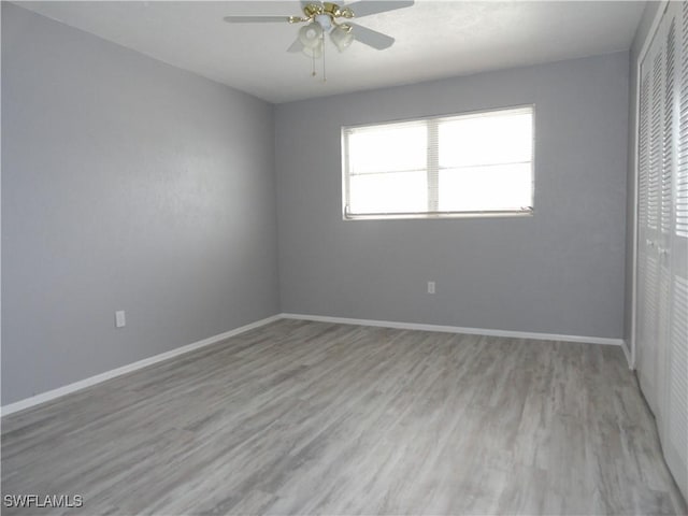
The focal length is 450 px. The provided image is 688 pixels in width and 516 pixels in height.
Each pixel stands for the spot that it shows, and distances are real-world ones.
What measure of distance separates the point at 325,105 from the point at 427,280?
224 centimetres

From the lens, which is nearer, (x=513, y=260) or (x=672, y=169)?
(x=672, y=169)

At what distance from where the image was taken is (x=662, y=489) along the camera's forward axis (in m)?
1.80

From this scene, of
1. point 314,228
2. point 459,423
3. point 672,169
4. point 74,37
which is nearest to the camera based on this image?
point 672,169

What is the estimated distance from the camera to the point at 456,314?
14.8 ft

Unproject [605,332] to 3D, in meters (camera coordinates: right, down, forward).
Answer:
(2.30, 0.66, 3.94)

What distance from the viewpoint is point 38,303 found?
113 inches

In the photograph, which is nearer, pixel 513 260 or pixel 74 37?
pixel 74 37

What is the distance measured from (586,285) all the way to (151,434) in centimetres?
363

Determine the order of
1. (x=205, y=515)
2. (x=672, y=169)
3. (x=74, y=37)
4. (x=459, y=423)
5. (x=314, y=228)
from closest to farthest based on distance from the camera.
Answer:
(x=205, y=515) < (x=672, y=169) < (x=459, y=423) < (x=74, y=37) < (x=314, y=228)

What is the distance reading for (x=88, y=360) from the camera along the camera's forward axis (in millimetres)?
3197

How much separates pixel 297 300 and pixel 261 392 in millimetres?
2380

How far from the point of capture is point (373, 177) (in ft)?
16.1

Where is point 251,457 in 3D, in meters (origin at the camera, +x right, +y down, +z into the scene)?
(-0.44, 0.95, 2.14)

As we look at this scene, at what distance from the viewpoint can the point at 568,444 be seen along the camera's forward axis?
2.19 m

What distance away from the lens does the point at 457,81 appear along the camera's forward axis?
4.36 m

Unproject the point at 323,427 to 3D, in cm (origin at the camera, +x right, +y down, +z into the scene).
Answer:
(-12, 93, 246)

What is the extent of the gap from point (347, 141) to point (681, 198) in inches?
141

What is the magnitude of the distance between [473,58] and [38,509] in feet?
13.6

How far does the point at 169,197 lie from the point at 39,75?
4.12 ft

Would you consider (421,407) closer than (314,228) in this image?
Yes

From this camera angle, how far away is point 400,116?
4648 mm

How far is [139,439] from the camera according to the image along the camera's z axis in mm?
2354
